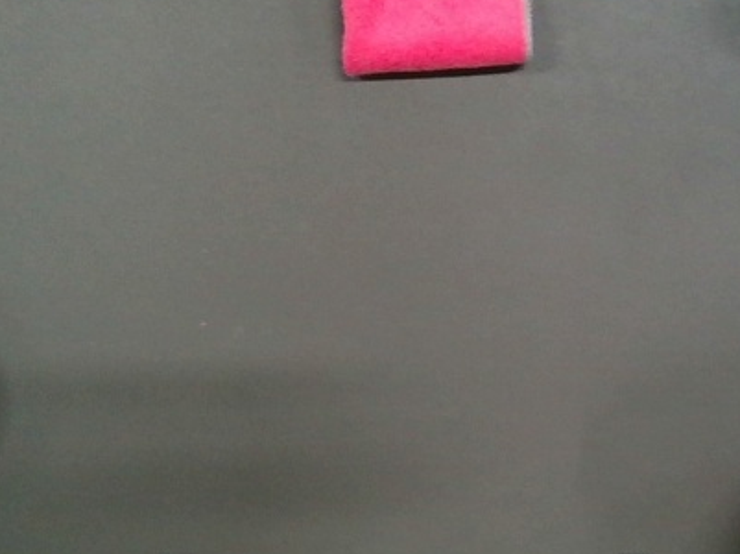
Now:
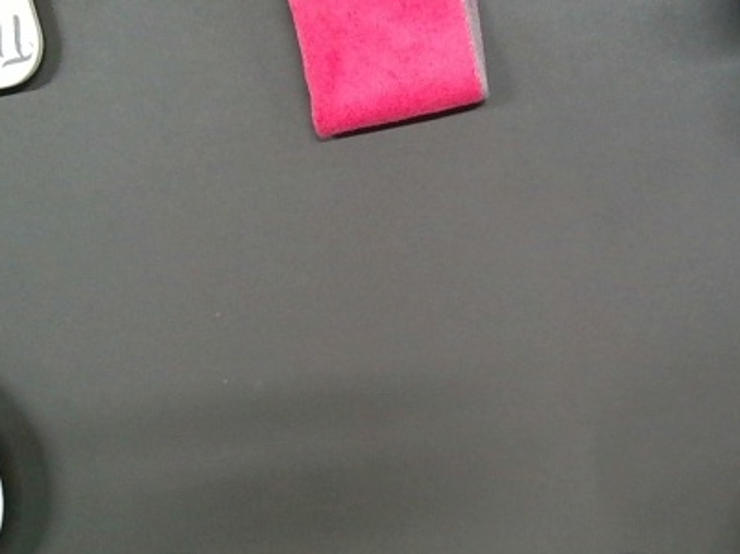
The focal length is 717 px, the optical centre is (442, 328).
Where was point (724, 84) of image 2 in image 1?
out of view
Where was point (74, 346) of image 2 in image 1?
[40, 264]
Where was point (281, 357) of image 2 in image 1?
[268, 305]
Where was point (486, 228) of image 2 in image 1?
[506, 198]
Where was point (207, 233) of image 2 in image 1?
[207, 161]
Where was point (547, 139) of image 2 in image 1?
[582, 114]
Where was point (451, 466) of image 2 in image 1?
[432, 443]
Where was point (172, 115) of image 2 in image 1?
[188, 27]
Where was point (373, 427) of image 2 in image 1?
[356, 392]
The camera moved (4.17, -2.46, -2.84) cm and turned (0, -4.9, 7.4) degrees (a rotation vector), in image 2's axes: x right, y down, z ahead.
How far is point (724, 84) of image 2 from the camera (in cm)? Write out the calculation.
In image 1: out of view, so can't triangulate
Estimated depth ≈ 48.3 cm
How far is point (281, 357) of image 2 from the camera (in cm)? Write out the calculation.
In image 1: (268, 305)
Lens distortion: small
Without the rotation = (268, 305) rotated by (0, 4.9, -7.4) degrees = (330, 324)
Shift in x = 330 − 281 = 49 px
Pixels from centre = 330 − 442 = -112 px
Depth = (focal length × move right − pixels from centre × move ahead) / shift = (717 × 4.17 − (-112) × (-2.84)) / 49 = (2989.89 − 318.08) / 49 = 2671.81 / 49 = 54.5 cm
